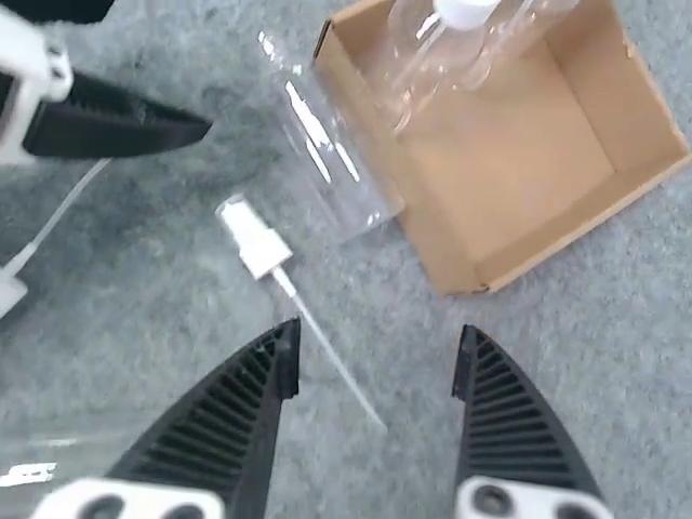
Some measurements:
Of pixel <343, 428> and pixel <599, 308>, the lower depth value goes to pixel <343, 428>.
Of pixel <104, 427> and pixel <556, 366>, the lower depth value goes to pixel <104, 427>.
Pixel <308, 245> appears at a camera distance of 27 centimetres.
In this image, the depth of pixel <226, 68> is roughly 27 centimetres.
